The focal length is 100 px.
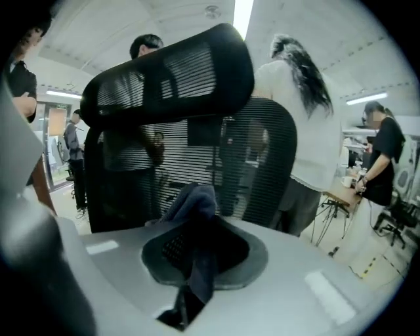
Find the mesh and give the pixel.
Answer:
(217,164)

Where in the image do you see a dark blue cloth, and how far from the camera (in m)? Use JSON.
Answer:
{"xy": [194, 216], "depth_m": 0.092}

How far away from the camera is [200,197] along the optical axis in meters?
0.093

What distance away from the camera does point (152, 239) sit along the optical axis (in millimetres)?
48

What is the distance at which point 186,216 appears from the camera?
3.50 inches
